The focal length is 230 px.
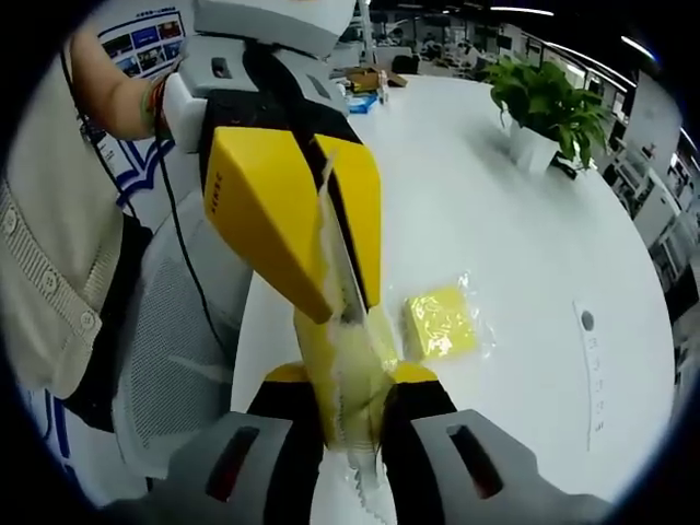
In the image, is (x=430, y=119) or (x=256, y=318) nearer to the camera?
(x=256, y=318)

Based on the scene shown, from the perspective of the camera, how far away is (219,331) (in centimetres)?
31.1

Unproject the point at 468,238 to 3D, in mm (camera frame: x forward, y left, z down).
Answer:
(369, -206, -36)

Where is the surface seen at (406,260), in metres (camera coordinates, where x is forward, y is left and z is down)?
(0.360, -0.087, 0.003)

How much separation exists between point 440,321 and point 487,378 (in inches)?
4.51

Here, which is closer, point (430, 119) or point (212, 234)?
point (212, 234)

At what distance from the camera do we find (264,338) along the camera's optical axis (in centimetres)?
31.0

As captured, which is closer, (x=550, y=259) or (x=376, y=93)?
(x=550, y=259)

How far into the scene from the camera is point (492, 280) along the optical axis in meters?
0.319

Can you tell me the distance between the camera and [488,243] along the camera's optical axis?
0.359 meters

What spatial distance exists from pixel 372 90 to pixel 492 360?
1.147 m

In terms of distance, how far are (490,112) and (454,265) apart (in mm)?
900

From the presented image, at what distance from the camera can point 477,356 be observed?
26.0cm

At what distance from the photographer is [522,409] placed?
7.85 inches

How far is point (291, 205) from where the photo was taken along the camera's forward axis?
0.045 m

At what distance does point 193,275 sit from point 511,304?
0.487 meters

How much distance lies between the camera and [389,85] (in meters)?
0.971
